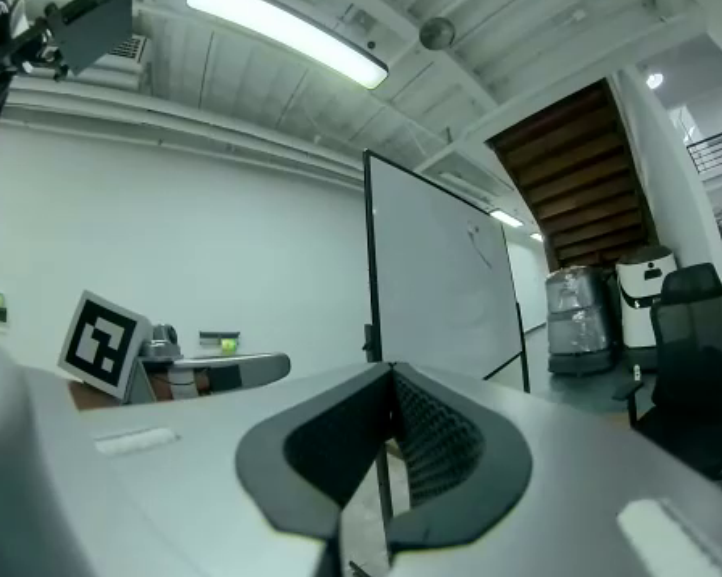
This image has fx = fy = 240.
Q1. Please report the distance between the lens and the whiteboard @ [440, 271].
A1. Around 89.6 centimeters

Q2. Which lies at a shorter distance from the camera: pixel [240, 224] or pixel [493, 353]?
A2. Pixel [493, 353]

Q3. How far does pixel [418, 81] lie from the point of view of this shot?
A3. Around 144.6 centimeters

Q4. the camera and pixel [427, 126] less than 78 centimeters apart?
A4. Nope

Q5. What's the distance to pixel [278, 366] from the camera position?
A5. Around 21.0 centimeters

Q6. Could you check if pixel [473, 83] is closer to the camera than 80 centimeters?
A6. Nope

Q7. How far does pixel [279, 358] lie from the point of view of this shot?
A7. Around 21.2 centimeters

